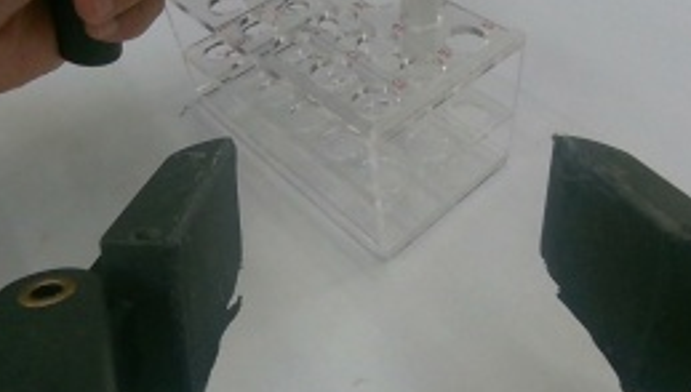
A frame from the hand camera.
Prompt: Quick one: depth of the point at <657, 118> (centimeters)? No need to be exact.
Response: 28 cm

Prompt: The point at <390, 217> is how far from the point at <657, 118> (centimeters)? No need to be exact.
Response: 14 cm

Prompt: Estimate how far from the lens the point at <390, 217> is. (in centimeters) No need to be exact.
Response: 25 cm

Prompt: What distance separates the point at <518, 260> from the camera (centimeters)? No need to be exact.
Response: 24 cm

